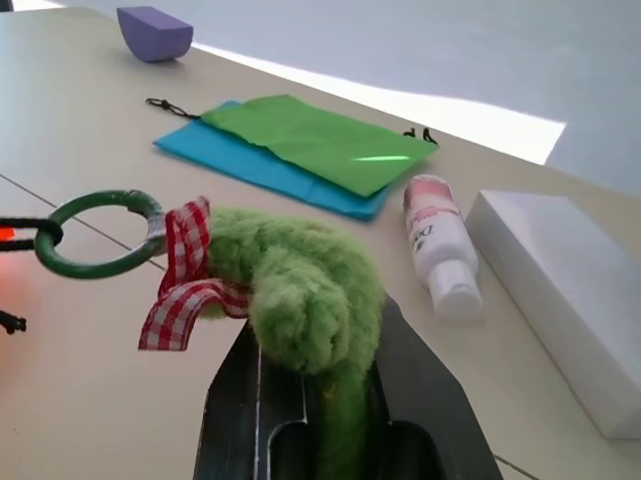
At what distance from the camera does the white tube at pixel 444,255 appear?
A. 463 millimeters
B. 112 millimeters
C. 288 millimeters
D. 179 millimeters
C
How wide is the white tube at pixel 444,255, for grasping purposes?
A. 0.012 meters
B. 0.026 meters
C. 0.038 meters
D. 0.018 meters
C
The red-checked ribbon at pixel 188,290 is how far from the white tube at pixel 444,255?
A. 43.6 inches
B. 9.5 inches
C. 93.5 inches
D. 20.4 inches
B
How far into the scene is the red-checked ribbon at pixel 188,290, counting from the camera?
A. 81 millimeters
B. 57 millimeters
A
